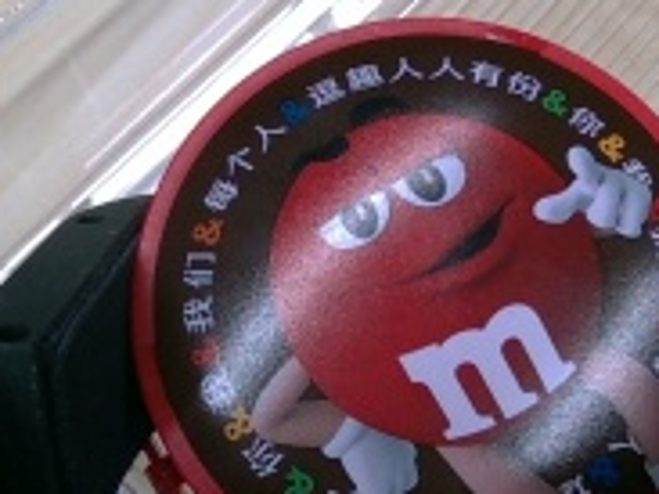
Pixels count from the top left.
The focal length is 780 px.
<question>What is the depth value of the round red tin seen at [437, 311]?</question>
<answer>7.7 cm</answer>
<question>Is distance camera to the surface at [52, 135] smaller than 15 cm? True or false?</question>
<answer>False</answer>
<question>Work out how far the round red tin seen at [437, 311] is from the surface at [271, 239].</question>
<answer>1.8 cm</answer>
<question>how far away is the surface at [203, 27] from the camera in this shot</question>
<answer>24.4 cm</answer>
